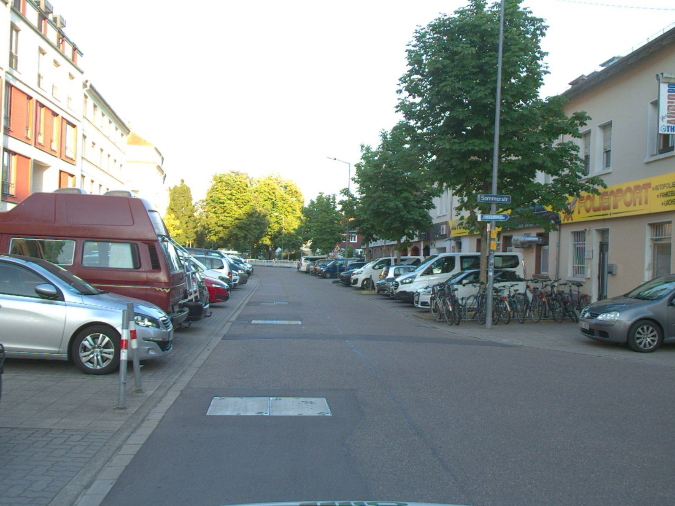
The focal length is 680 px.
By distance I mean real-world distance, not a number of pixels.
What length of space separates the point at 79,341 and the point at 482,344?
836 centimetres

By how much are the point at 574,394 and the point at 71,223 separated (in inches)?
324

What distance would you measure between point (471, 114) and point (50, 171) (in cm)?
3399

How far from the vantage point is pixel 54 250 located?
11274 millimetres

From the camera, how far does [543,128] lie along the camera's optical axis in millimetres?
20419

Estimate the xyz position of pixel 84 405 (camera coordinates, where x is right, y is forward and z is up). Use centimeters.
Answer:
(-264, 705, -151)

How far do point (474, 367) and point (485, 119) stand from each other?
11880mm

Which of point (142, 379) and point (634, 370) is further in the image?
point (634, 370)

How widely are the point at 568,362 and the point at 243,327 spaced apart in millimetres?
7739

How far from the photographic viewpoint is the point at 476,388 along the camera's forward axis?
29.3 ft

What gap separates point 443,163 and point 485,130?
2057 mm

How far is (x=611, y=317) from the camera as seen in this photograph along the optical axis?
13.7 meters

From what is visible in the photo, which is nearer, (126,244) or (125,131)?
(126,244)

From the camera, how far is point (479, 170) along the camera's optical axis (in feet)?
65.6

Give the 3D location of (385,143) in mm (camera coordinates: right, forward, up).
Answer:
(2495, 35328, 5430)

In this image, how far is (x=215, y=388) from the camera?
841cm

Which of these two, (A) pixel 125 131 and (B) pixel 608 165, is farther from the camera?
(A) pixel 125 131

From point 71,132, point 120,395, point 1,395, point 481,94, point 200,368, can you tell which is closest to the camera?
point 1,395

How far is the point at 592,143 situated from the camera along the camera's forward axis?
24.8 m

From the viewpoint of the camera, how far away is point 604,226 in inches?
932

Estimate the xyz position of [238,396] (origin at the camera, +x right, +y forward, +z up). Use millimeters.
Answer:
(-1157, 7896, -1590)

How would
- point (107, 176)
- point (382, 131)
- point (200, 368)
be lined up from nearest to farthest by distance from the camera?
point (200, 368) < point (382, 131) < point (107, 176)

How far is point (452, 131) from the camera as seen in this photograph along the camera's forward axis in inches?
792
